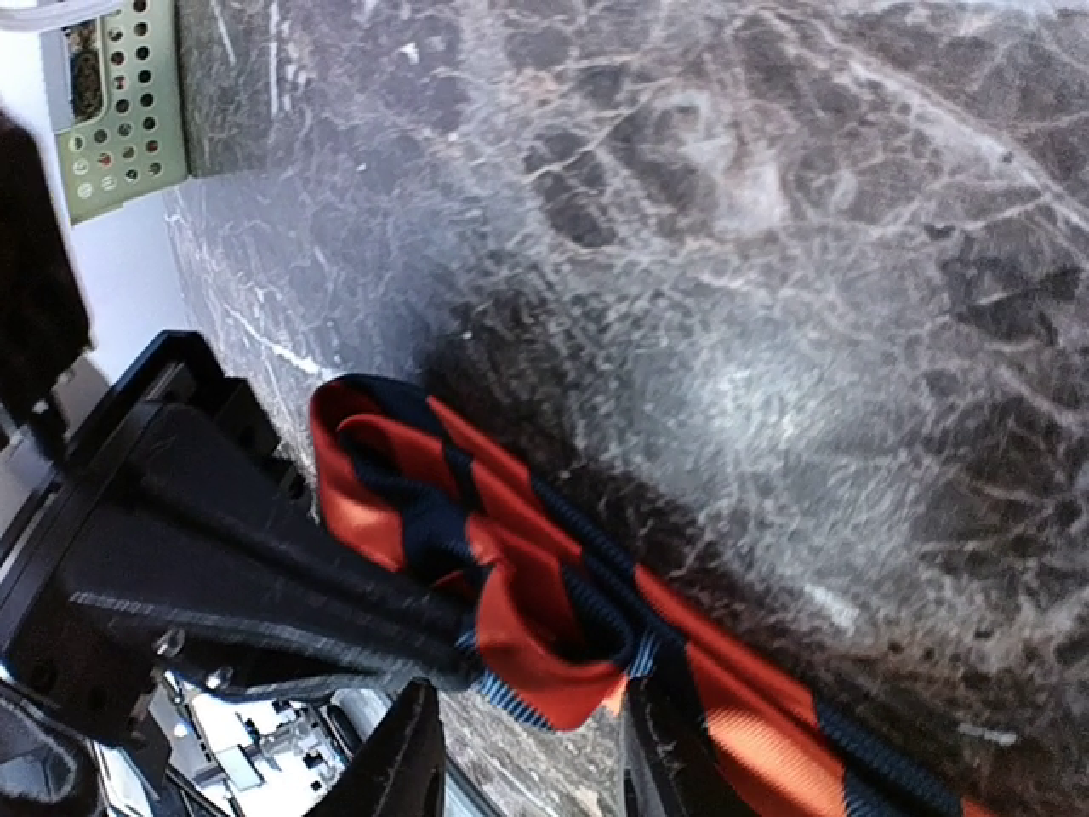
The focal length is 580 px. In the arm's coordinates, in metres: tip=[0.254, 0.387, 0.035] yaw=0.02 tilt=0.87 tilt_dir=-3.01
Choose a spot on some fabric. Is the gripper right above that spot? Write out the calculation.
Fabric: at (421, 494)
Spot straight below the gripper: (531, 704)
Gap right in the image ≈ -0.042 m
Gap up in the image ≈ 0.020 m
Image right, in the arm's axes = (cos(yaw), sin(yaw)) = (cos(0.02), sin(0.02)) = (1.000, 0.020)
Image up, in the arm's axes = (-sin(yaw), cos(yaw)) = (-0.020, 1.000)
Move = gap right × image right + gap up × image up = -0.042 × (1.000, 0.020) + 0.020 × (-0.020, 1.000) = (-0.042, 0.019) m
Goal = tip + move = (0.254, 0.387) + (-0.042, 0.019) = (0.212, 0.406) m
Length of the move = √((-0.042)² + 0.019²) = 0.046 m
Lined up (within 0.02 m)? 0.046 ≥ 0.02, so no
